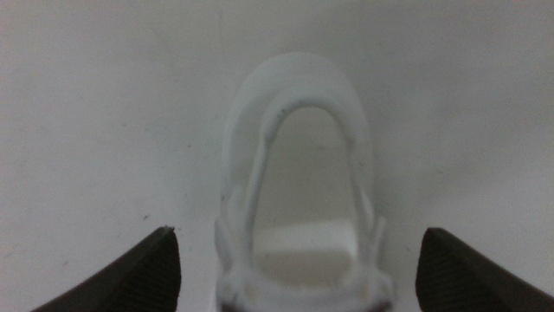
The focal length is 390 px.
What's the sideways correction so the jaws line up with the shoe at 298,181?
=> right 0.002 m
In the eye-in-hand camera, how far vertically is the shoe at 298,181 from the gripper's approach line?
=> up 0.014 m
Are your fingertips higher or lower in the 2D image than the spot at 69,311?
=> higher
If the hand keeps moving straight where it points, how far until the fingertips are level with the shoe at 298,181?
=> approximately 0.031 m
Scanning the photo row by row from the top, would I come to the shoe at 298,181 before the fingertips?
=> yes
